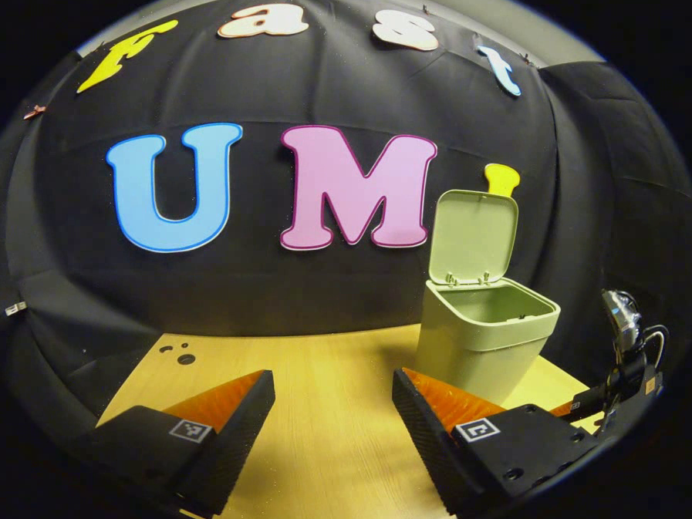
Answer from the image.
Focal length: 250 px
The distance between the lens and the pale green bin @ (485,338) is 27.3 cm.
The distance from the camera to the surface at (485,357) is 28.4 cm.
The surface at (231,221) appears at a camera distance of 45.9 cm.
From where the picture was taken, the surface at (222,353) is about 55.6 cm away.
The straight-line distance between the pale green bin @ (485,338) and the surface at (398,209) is 36.7 cm.
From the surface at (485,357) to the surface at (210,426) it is 34.5 cm.
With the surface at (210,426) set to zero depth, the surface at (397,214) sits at 48.4 cm.
